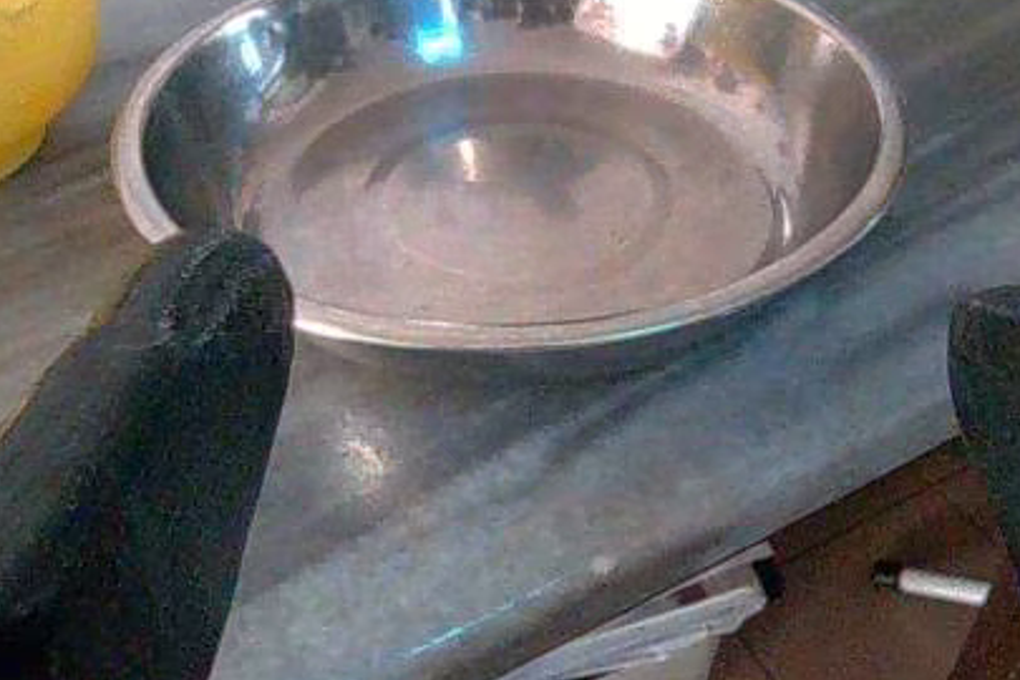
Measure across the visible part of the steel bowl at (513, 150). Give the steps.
Actual span ≈ 15.2 cm
Edges: (117, 125), (896, 176)
Apparent span = √((896 - 117)² + (176 - 125)²) = 781 px
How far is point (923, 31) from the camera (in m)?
0.300
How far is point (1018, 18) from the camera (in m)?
0.308
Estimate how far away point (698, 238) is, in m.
0.222
